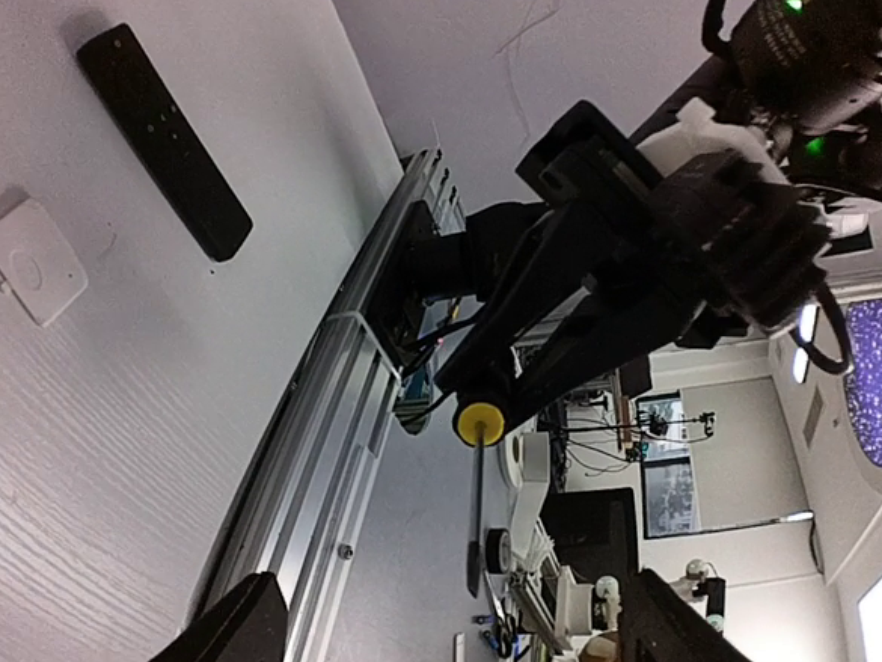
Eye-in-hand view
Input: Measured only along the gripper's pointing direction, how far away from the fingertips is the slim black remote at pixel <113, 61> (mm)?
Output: ~175 millimetres
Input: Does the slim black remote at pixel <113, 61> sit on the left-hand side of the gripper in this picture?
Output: Yes
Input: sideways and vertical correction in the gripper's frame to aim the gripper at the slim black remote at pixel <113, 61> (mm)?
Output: 172 millimetres left / 132 millimetres up
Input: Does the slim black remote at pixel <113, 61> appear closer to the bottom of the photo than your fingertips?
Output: No
